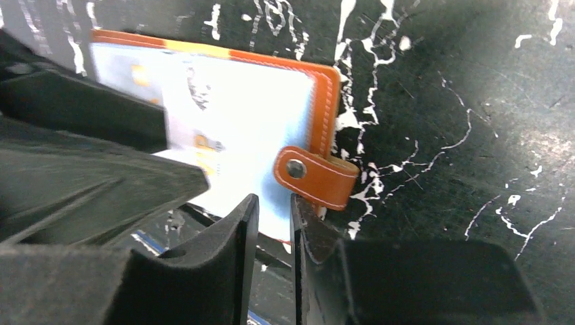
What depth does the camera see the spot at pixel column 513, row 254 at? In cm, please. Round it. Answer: 12
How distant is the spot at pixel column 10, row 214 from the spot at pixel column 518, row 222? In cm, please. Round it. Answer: 19
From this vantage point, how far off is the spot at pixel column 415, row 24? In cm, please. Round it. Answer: 10
